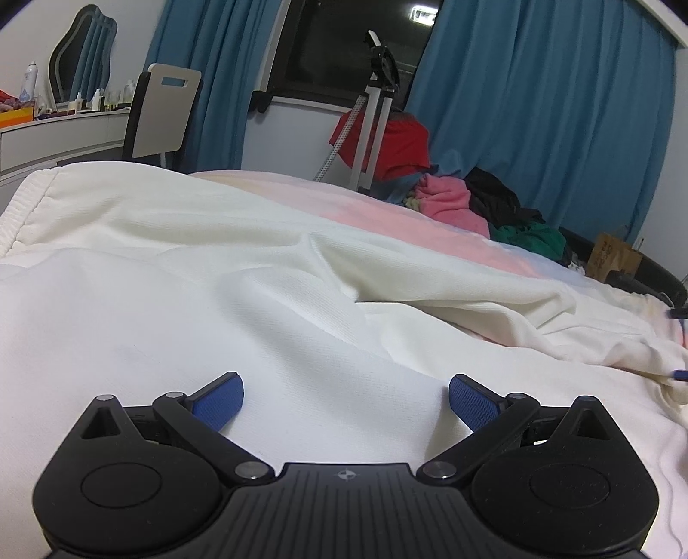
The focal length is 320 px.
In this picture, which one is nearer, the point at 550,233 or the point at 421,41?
the point at 550,233

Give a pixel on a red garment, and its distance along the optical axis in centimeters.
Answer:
[396, 146], 115.3 centimeters

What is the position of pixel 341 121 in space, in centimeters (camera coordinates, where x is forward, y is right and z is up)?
(119.0, -2.4, 74.3)

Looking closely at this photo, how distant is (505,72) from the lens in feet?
3.679

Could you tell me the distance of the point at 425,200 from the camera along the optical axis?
124.6 cm

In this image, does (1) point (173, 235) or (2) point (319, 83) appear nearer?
(1) point (173, 235)

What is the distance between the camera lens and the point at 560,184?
1340 mm

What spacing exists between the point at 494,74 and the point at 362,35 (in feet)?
2.379

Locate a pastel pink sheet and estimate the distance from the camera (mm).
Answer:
(387, 211), 510 mm

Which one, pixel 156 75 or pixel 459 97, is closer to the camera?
pixel 156 75

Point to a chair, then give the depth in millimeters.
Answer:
(164, 116), 922 millimeters

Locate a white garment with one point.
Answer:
(181, 275)

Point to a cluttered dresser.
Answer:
(56, 125)

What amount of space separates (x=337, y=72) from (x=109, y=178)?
158.5cm

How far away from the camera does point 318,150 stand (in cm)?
152.6

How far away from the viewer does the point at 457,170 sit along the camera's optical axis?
1351mm

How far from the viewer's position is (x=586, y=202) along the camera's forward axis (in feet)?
4.362

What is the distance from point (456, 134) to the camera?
133.4cm

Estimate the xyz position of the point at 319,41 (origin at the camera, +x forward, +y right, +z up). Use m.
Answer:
(1.321, -0.151, 1.412)

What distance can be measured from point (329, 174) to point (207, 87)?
839 millimetres

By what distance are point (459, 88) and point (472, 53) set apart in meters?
0.218

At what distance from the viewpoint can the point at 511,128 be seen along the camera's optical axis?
50.60 inches
